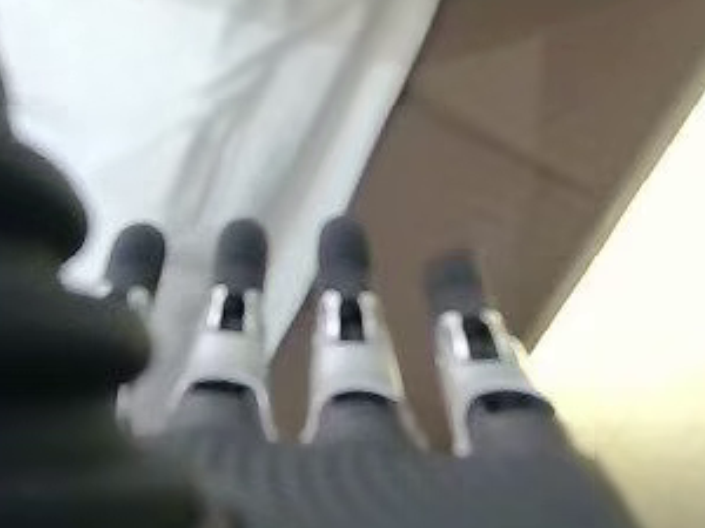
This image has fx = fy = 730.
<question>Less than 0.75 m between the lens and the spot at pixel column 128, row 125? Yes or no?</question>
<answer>Yes</answer>
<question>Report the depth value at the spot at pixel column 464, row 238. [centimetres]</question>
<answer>Depth: 50.3 cm.</answer>
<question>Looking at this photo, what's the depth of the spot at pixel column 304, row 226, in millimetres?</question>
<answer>Roughly 536 mm.</answer>
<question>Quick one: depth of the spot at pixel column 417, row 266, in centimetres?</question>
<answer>Roughly 51.7 cm.</answer>
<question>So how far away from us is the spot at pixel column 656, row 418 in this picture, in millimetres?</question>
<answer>I'd say 614 mm.</answer>
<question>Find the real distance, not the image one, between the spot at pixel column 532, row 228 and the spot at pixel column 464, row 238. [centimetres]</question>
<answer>approx 4.2 cm</answer>
